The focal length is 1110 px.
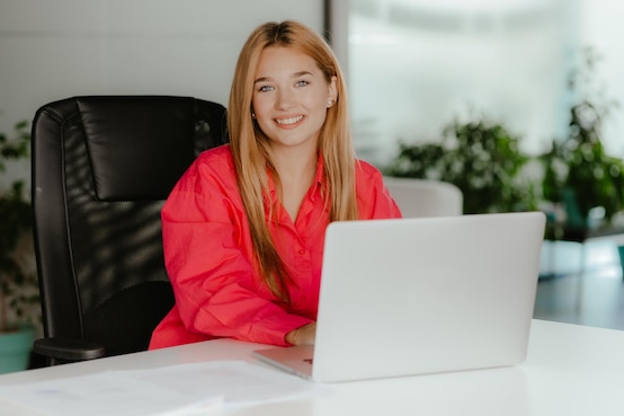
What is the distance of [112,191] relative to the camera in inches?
98.0

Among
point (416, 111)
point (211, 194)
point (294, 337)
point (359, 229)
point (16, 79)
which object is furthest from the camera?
point (416, 111)

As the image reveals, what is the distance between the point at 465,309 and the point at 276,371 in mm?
300

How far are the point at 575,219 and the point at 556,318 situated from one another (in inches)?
18.8

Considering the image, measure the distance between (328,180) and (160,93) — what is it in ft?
7.25

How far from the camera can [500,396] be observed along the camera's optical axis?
1.58m

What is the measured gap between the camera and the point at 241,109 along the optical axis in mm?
2368

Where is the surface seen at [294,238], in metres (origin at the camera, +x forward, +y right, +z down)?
(2.35, -0.04, 0.06)

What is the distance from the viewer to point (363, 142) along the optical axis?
512 cm

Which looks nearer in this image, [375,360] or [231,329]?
[375,360]

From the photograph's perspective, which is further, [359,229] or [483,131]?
[483,131]

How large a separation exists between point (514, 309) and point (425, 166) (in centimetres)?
346

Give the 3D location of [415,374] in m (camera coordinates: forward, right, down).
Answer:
(1.66, 0.15, 0.25)

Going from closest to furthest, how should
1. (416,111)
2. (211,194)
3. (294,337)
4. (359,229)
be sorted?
(359,229) < (294,337) < (211,194) < (416,111)

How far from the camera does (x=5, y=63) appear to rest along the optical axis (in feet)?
14.0

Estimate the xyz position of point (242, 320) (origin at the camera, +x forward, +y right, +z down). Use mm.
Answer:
(1983, -123, 201)

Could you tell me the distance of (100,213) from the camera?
2463 mm

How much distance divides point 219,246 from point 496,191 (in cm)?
321

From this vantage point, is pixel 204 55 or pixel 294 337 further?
pixel 204 55

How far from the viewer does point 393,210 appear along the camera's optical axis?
8.39 ft

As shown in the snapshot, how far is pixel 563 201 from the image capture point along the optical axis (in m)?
5.25

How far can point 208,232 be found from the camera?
7.12 ft

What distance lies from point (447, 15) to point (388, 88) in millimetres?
433
